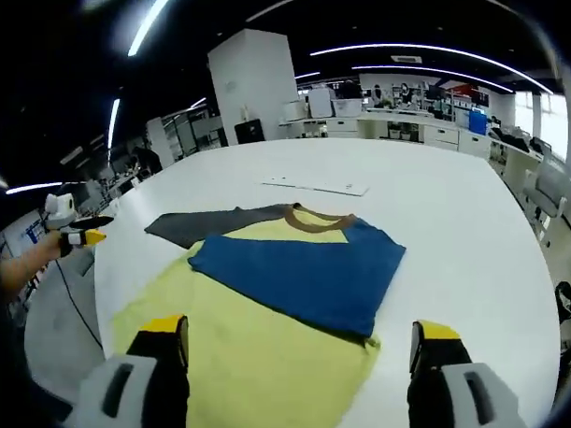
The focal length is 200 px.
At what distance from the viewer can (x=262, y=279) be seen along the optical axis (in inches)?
10.00

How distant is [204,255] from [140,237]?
0.321m

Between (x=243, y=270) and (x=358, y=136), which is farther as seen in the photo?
(x=358, y=136)

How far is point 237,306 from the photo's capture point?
22.6 cm

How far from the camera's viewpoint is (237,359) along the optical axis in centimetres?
16.4

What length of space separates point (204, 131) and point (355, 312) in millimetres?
6812

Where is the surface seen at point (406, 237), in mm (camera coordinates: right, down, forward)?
(190, 35, 269)

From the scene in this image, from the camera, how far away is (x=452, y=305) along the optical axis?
0.495 feet

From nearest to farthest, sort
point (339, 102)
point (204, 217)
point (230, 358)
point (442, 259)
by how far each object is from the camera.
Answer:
point (230, 358) < point (442, 259) < point (204, 217) < point (339, 102)

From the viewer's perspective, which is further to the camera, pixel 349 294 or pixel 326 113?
pixel 326 113

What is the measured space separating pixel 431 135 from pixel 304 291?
7.183 ft

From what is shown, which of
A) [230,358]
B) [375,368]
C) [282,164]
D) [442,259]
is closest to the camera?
[375,368]

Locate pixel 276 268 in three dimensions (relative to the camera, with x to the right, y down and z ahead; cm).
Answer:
(-1.3, 7.6, 26.6)

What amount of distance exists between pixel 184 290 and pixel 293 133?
9.588 ft

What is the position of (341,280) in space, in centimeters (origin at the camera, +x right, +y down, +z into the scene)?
(6.8, 8.1, 22.4)

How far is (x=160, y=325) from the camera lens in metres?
0.076

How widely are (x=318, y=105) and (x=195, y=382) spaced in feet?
8.466

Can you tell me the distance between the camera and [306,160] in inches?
27.68

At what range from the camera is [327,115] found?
2184 mm

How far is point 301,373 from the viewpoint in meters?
0.142

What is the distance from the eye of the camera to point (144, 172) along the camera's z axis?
12.150 feet

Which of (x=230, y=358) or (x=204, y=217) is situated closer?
(x=230, y=358)

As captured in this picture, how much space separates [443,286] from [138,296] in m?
0.483
